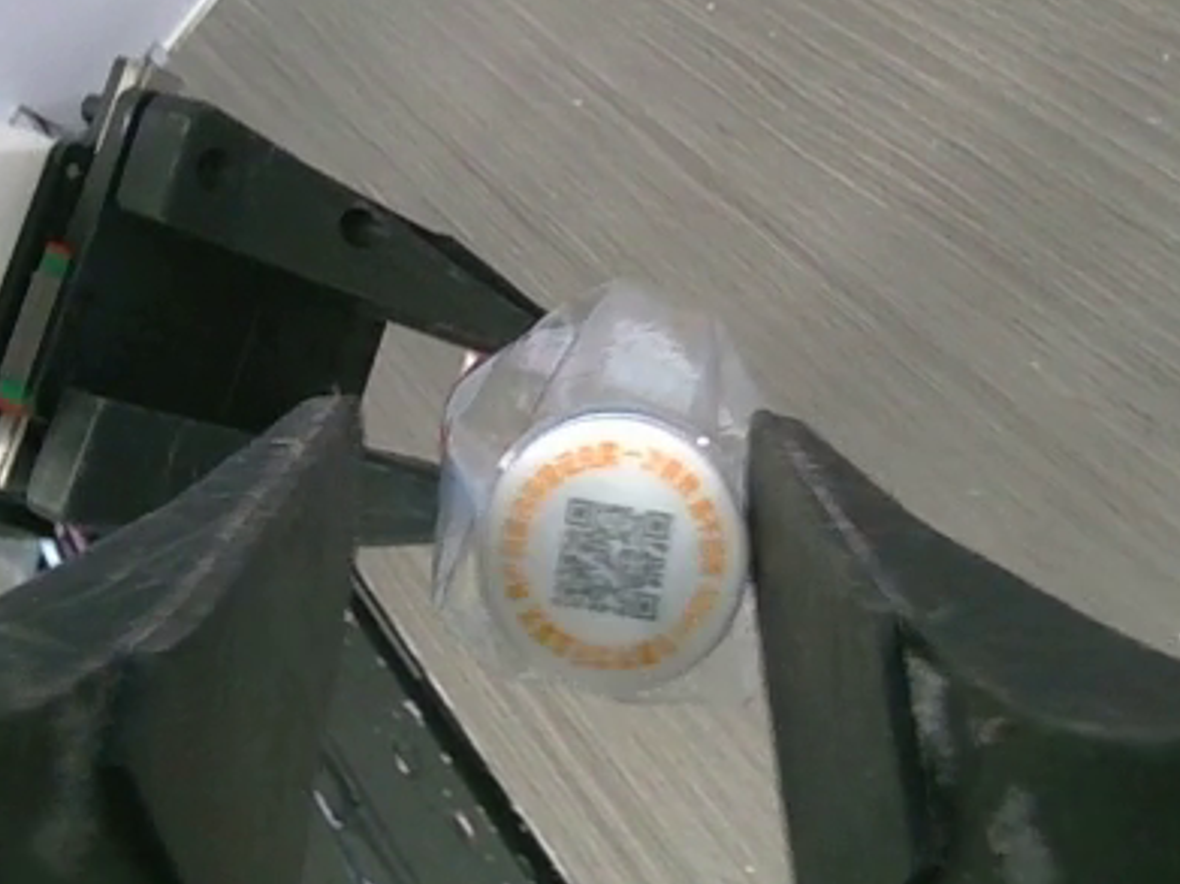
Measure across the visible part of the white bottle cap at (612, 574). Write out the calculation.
Actual span ≈ 2.9 cm
Edge pixels: (612, 414), (612, 692)
Span in pixels = 692 − 414 = 278 px
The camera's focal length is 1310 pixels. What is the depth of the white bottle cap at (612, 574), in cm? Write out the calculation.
Depth = focal length × actual span / span in pixels = 1310 × 2.9 / 278 = 13.7 cm
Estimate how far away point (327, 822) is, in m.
0.532
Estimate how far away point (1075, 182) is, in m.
0.463
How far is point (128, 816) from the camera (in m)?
0.072
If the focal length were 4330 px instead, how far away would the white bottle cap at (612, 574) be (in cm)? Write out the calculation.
Depth = focal length × actual span / span in pixels = 4330 × 2.9 / 278 = 45.2 cm
